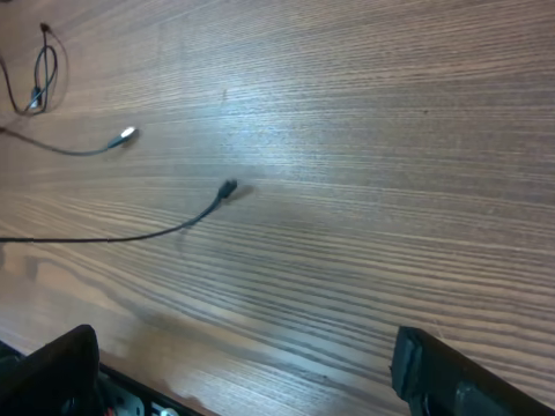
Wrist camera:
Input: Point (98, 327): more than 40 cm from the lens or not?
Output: yep
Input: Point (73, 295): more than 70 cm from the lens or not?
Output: nope
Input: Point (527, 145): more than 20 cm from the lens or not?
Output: yep
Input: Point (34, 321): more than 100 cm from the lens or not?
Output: nope
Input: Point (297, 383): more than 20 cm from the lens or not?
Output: yep
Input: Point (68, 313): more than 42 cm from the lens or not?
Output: yep
